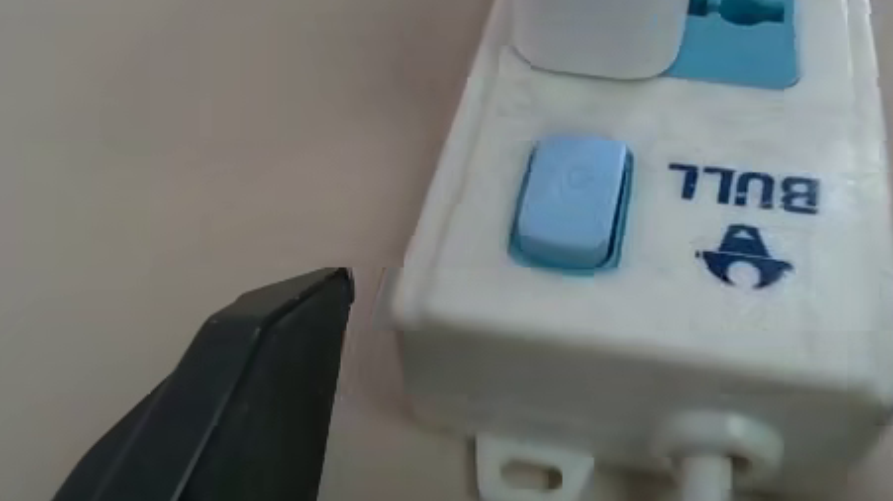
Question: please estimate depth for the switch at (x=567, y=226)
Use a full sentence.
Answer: Relative to the camera, the switch at (x=567, y=226) sits at a depth of 8.8 cm.

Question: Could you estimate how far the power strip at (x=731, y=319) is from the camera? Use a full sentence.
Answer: The power strip at (x=731, y=319) has a depth from the camera of 8.4 cm.

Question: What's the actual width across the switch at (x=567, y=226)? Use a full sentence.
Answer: Width-wise, the switch at (x=567, y=226) comes in at 1.2 cm.

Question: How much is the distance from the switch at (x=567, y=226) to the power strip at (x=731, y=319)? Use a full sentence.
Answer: Going straight from the switch at (x=567, y=226) to the power strip at (x=731, y=319) covers 2.0 cm.

